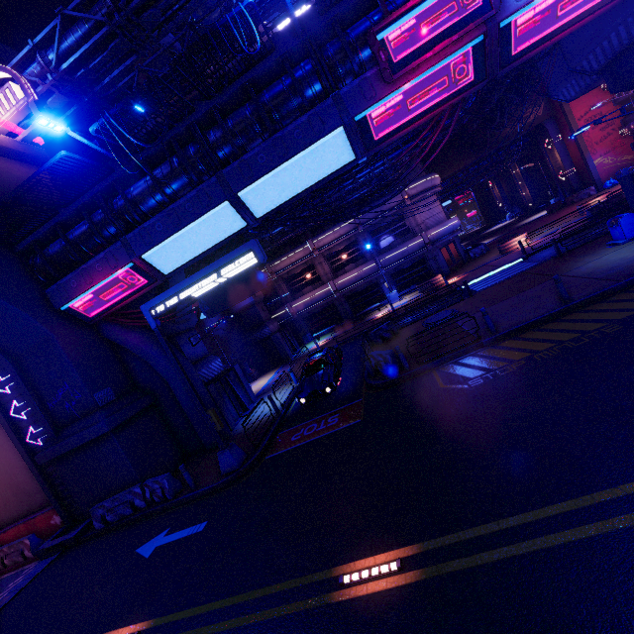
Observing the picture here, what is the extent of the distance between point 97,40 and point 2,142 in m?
7.10

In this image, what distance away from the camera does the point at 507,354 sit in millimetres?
10672

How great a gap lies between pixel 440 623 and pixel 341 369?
12.9 meters

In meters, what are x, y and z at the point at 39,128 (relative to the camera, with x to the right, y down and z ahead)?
(-14.49, -9.84, 16.53)

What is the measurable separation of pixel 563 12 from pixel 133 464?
23.0m

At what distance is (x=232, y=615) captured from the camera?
20.6ft

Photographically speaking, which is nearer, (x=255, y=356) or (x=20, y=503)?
(x=20, y=503)

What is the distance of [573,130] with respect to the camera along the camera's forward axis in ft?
104

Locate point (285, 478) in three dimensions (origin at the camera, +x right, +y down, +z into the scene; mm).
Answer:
(-1001, 5197, 10172)

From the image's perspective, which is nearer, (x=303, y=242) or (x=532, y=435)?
(x=532, y=435)

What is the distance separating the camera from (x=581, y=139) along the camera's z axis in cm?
3178

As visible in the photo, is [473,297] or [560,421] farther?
[473,297]

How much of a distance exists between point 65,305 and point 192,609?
1343 centimetres

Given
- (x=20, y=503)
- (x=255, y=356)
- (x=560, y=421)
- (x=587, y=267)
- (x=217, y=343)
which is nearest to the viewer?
(x=560, y=421)

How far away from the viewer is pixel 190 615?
22.3 feet

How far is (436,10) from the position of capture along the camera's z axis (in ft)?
31.6

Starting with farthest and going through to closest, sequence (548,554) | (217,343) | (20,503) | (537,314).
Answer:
(217,343)
(20,503)
(537,314)
(548,554)

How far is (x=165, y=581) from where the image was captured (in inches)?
327

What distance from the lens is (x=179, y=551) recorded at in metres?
9.28

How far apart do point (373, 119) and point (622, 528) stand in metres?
12.2

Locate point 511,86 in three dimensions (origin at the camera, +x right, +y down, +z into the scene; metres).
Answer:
(14.71, -17.40, 23.95)

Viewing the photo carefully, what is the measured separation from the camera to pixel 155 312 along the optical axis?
39.5 ft

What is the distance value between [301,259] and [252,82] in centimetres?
2121
